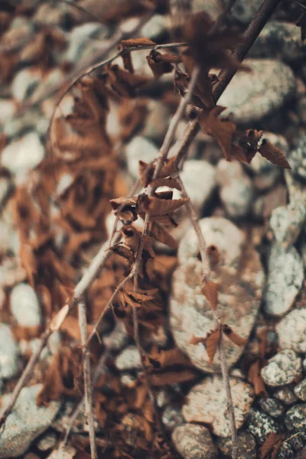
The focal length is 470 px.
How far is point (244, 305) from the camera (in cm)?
40.5
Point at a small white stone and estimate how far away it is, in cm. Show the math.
Pixel: (25, 306)
Edges: (19, 284), (30, 326)
Apparent size = √((30 - 19)² + (326 - 284)²) = 43 px
Real size ≈ 4.2 cm
Depth = focal length · real size / apparent size = 470 · 4.2 / 43 = 45.9 cm
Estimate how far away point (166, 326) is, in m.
0.435
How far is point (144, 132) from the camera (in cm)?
50.2
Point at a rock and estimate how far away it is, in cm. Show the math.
Pixel: (228, 284)
Edges: (203, 369), (226, 219)
Apparent size = √((226 - 203)² + (369 - 219)²) = 152 px
Real size ≈ 13.3 cm
Depth = focal length · real size / apparent size = 470 · 13.3 / 152 = 41.1 cm
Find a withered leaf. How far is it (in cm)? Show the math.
Pixel: (218, 129)
Edges: (203, 110), (230, 158)
Apparent size = √((230 - 203)² + (158 - 110)²) = 55 px
Real size ≈ 3.5 cm
Depth = focal length · real size / apparent size = 470 · 3.5 / 55 = 29.9 cm
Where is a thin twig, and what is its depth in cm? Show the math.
Pixel: (215, 313)
Edges: (178, 175), (236, 457)
Apparent size = √((236 - 178)² + (457 - 175)²) = 288 px
Real size ≈ 21.9 cm
Depth = focal length · real size / apparent size = 470 · 21.9 / 288 = 35.7 cm
